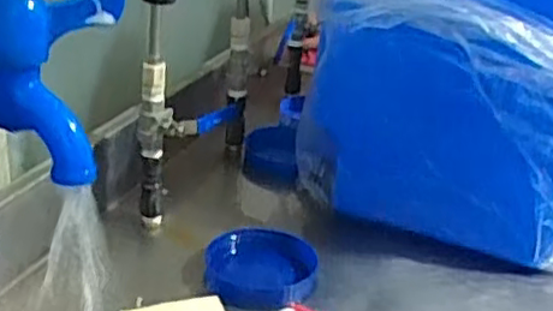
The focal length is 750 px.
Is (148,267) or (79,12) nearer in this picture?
(79,12)

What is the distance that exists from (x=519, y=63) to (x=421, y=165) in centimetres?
17.0

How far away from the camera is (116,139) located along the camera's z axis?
0.902 metres

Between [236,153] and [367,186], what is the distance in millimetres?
239

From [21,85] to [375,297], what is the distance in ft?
1.885

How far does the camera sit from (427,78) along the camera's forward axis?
82.3 cm

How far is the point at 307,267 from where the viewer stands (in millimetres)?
835

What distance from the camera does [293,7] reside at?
128.2 cm

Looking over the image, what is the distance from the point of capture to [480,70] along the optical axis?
79.0 cm

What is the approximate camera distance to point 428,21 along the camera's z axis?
79.2 cm

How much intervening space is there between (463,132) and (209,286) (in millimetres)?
322

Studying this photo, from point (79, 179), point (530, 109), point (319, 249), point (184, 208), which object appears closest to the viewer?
point (79, 179)

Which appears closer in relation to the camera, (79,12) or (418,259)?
(79,12)

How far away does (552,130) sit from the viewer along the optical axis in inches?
31.42

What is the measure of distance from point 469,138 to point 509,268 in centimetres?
16.7

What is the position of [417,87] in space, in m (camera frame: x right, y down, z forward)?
(0.153, -0.075, 0.832)

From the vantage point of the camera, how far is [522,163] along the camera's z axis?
2.727ft

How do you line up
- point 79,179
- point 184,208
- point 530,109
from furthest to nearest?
point 184,208 > point 530,109 > point 79,179

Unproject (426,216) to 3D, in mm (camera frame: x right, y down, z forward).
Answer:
(176, 73, 907)

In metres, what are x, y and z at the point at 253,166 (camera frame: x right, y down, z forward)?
(-0.034, 0.016, 1.083)

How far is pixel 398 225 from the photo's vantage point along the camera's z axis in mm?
932

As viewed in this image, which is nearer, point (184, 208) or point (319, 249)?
point (319, 249)

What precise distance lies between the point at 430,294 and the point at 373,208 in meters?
0.137
